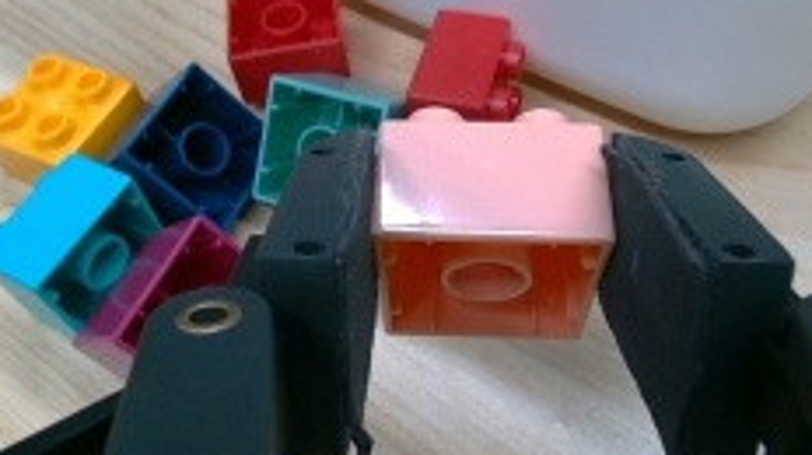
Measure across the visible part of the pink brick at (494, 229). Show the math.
Physical span ~ 3.2 cm
Opposite edges: (492, 333), (497, 123)
Span in pixels = sqrt((497 - 492)**2 + (333 - 123)**2) = 210 px
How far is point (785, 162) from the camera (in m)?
0.196
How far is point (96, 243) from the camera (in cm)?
17.0
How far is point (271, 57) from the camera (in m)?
0.202
